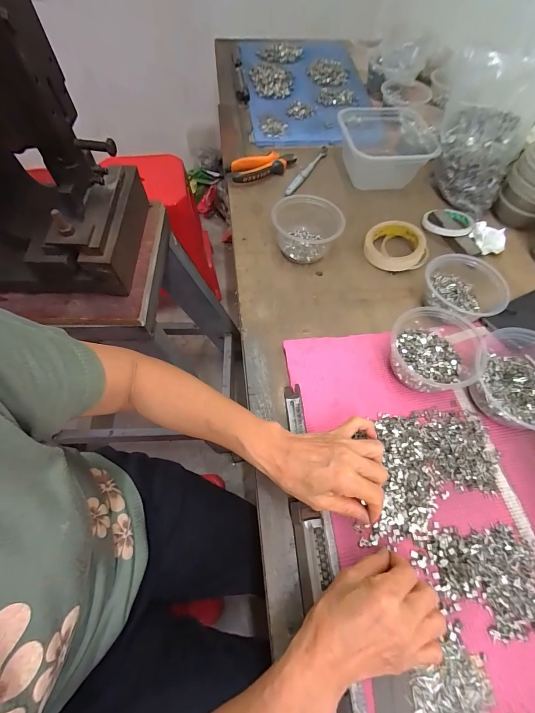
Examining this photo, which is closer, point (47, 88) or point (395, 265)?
point (47, 88)

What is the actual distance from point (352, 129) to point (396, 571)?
0.819 meters

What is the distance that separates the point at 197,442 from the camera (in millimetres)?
1070

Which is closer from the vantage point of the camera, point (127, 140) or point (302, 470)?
point (302, 470)

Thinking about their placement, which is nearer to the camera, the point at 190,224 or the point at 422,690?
the point at 422,690

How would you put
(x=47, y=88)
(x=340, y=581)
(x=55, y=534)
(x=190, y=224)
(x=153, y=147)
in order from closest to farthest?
(x=55, y=534)
(x=340, y=581)
(x=47, y=88)
(x=190, y=224)
(x=153, y=147)

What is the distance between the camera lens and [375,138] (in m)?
0.698

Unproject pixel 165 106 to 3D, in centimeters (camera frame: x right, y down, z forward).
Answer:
(-34.6, -85.7, 110.3)

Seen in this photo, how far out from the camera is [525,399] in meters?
0.391

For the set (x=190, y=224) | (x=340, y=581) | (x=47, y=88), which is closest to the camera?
(x=340, y=581)

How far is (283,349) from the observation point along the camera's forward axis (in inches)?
17.21

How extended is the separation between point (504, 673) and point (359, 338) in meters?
0.379

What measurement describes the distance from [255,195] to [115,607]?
2.297 ft

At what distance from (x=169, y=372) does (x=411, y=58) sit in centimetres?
95.5

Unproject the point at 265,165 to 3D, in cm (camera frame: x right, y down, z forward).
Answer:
(-0.2, -37.4, 61.8)

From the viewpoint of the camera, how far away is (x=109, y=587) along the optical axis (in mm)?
366

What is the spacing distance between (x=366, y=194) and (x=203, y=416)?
1.801ft

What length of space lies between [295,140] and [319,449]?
27.00 inches

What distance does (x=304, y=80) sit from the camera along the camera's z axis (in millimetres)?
818

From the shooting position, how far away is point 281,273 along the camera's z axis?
1.702 ft

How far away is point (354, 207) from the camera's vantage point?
58.9cm

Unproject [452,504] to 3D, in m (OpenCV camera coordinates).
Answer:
(0.214, 0.171, 0.339)

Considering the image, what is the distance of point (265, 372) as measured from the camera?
43.2 centimetres
